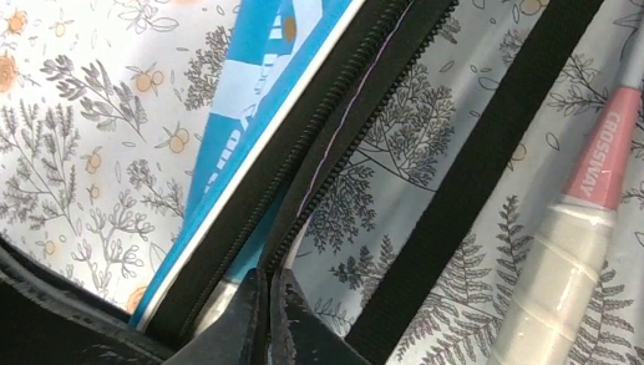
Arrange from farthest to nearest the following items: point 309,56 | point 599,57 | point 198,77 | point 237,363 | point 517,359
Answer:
point 198,77, point 599,57, point 517,359, point 309,56, point 237,363

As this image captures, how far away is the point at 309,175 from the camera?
0.446ft

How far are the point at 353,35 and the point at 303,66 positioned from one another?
0.01 meters

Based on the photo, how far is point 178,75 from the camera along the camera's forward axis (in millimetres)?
314

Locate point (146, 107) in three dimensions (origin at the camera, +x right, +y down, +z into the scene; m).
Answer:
(-0.107, -0.045, 0.321)

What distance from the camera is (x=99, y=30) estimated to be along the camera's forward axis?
0.34 m

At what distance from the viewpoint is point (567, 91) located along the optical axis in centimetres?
23.3

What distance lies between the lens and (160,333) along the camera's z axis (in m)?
0.15

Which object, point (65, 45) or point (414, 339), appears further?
point (65, 45)

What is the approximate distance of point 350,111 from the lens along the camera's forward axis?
0.439 feet

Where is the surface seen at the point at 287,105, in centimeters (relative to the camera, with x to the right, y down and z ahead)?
(-0.9, -1.9, 13.2)

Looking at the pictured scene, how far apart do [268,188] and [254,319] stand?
1.63 inches

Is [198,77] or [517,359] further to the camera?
[198,77]

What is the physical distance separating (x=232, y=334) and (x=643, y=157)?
192 millimetres

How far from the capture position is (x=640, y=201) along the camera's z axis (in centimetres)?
21.9

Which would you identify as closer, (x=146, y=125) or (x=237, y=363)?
(x=237, y=363)

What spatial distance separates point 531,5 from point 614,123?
0.07 m

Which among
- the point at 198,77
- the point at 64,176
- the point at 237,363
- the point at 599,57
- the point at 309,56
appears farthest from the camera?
the point at 64,176

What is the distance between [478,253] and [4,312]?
0.608 feet

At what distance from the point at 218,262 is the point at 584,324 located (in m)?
0.16

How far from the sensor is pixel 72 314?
150 mm

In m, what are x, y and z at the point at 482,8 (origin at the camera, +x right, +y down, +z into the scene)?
(0.070, -0.077, 0.250)

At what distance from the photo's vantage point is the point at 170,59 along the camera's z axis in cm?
31.7
